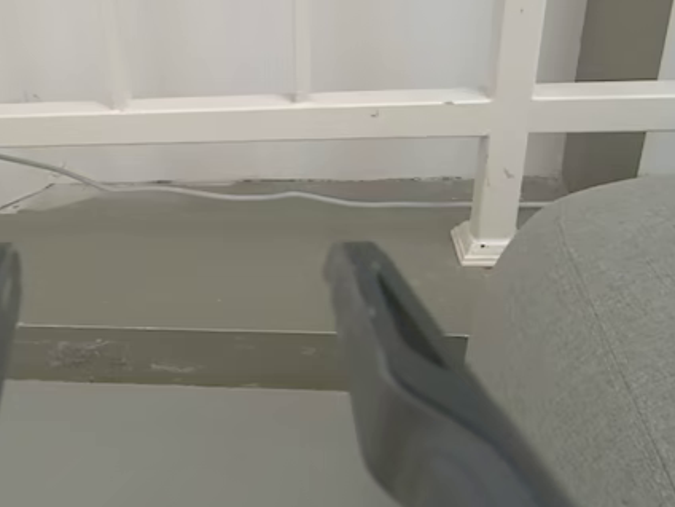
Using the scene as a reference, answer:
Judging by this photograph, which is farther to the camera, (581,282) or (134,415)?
(134,415)

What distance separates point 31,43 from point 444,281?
619 millimetres

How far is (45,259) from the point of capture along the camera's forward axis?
2.905 ft

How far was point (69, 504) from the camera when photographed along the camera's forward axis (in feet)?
2.238

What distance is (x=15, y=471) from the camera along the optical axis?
2.317ft

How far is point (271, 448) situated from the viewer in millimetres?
752

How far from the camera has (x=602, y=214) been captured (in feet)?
1.577

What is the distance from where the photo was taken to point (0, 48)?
0.986 meters

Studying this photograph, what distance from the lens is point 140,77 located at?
3.398ft

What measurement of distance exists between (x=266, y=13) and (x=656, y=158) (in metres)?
0.505

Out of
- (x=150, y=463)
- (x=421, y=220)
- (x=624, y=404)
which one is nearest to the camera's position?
(x=624, y=404)

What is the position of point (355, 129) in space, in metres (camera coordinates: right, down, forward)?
(0.019, -0.125, 0.812)

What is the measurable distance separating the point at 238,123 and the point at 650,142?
52.2 centimetres

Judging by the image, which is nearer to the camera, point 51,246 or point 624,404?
point 624,404

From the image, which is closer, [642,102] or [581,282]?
[581,282]

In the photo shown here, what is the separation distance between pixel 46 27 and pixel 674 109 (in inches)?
28.81

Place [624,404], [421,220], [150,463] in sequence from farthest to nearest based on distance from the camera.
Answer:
1. [421,220]
2. [150,463]
3. [624,404]

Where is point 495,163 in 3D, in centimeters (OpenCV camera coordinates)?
(15.6, -9.2, 84.2)

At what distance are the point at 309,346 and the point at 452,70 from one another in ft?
1.485

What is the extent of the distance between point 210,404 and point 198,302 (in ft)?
0.348

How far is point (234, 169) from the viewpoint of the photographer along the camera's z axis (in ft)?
3.500

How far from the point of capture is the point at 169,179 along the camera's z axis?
107.1 cm

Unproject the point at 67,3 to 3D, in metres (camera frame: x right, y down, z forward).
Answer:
(-0.348, -0.330, 0.968)
